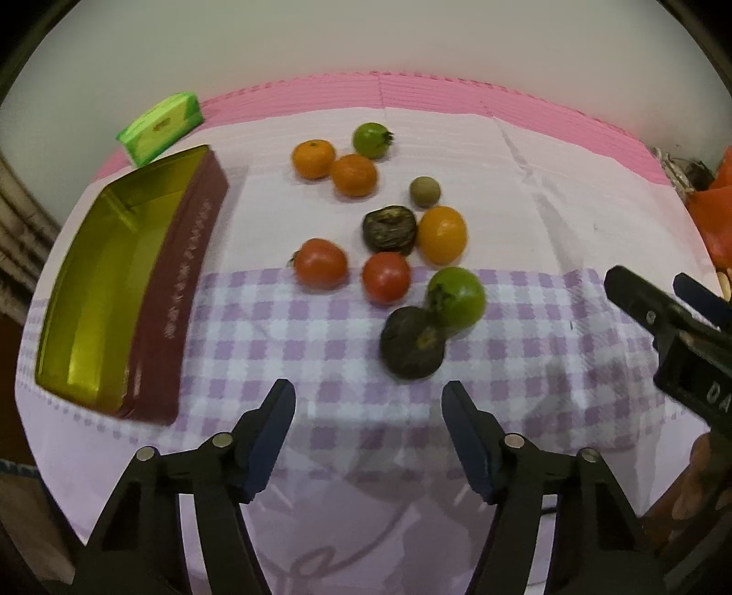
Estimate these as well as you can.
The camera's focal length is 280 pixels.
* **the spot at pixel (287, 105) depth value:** 30.7 cm
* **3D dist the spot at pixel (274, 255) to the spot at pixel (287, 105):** 27.1 cm
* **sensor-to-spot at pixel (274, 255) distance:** 19.7 cm
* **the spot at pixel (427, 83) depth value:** 33.0 cm
